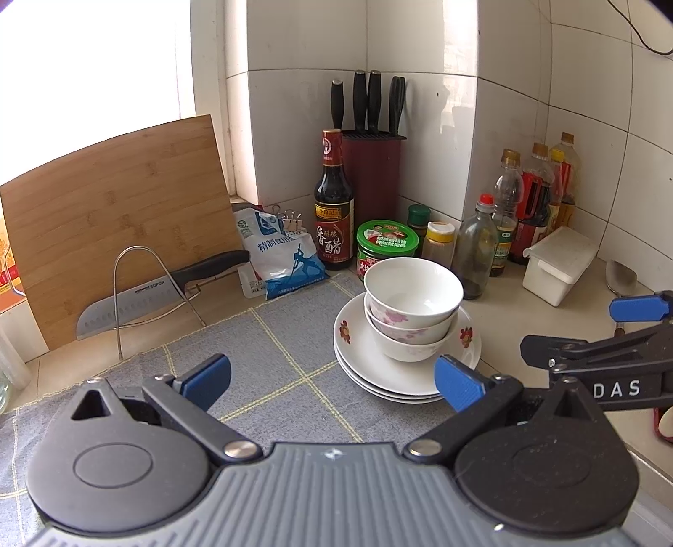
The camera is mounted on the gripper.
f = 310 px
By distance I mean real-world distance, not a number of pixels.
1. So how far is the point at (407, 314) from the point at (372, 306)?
4.5 cm
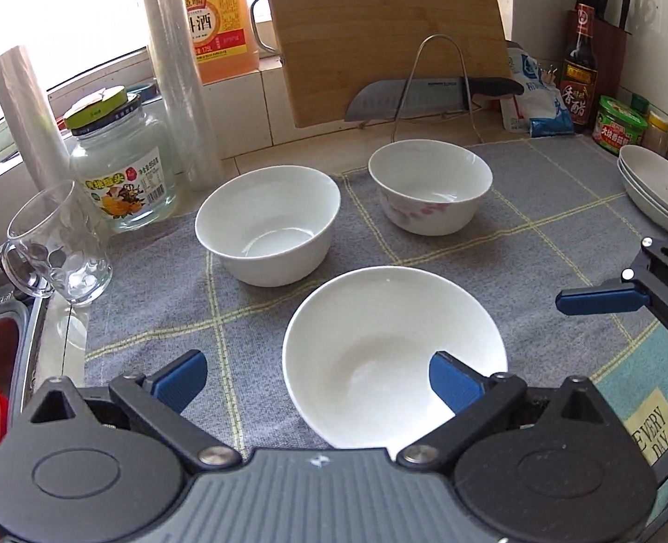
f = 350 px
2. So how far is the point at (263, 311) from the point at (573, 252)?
28.9 cm
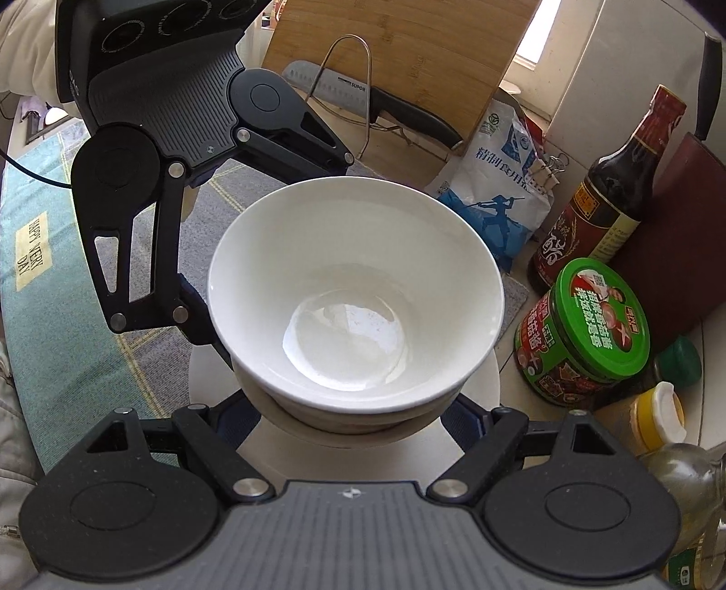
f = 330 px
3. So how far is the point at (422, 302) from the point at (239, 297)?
7.6 cm
